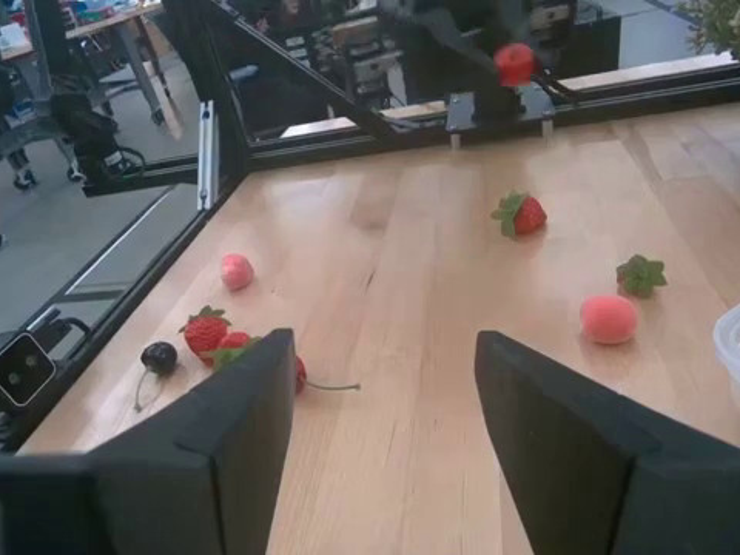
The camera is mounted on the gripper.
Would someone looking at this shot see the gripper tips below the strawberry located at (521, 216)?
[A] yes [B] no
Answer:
[A]
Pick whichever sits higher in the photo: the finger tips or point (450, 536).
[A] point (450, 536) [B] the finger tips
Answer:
[B]
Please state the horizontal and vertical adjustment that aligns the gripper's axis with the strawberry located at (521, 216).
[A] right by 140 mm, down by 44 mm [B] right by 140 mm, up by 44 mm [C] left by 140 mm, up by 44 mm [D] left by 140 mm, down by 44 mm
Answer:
[A]
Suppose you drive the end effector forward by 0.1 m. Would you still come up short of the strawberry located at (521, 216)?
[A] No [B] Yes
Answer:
[B]
